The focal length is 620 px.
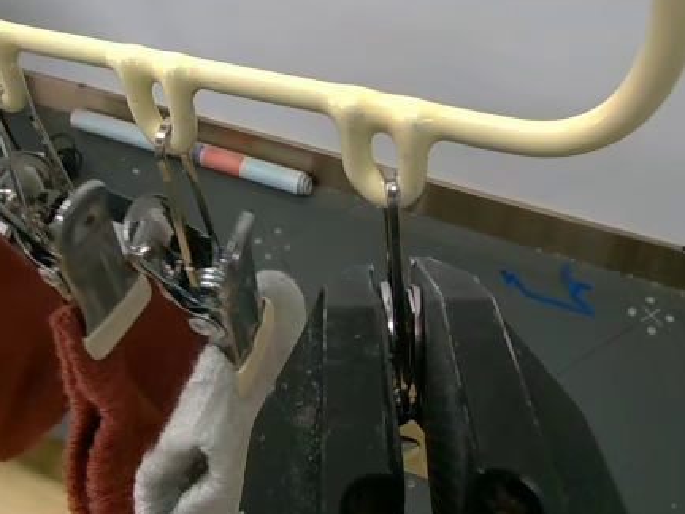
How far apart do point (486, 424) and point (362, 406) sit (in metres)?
0.013

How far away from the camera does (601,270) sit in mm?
1117

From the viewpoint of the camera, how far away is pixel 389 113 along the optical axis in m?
0.101

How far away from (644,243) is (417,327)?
3.541ft

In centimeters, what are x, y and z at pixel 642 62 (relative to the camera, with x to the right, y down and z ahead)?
(4.2, -2.7, 8.4)

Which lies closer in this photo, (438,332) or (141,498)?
(438,332)

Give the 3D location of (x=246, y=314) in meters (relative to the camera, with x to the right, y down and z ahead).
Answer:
(-0.021, 0.012, 0.135)

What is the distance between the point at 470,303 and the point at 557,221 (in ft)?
3.500

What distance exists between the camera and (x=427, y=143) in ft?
0.333

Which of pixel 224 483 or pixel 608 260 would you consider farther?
pixel 608 260

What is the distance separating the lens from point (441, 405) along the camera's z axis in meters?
0.074

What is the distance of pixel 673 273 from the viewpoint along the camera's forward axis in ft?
3.497

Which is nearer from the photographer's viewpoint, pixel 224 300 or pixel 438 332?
pixel 438 332

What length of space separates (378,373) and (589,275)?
113.1 centimetres

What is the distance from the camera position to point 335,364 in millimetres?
72

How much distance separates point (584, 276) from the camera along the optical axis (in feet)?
3.644

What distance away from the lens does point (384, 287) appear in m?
0.093
